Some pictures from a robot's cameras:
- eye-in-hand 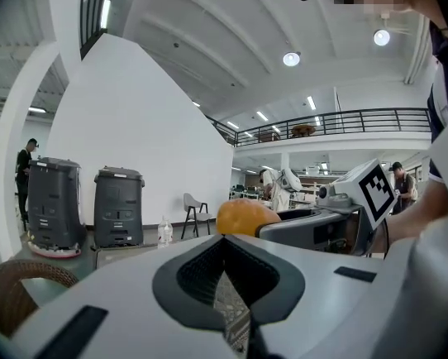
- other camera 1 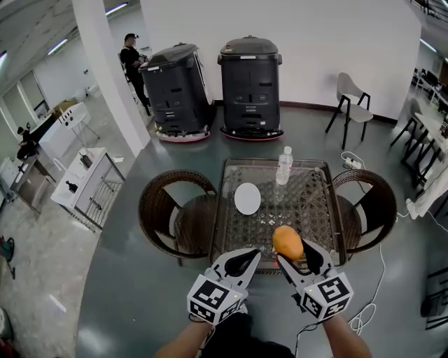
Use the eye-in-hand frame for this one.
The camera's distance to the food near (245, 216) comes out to 0.14 meters.
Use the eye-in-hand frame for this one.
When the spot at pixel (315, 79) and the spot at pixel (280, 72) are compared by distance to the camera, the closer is the spot at pixel (315, 79).
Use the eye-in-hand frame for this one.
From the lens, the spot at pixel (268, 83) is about 4.73 meters away.
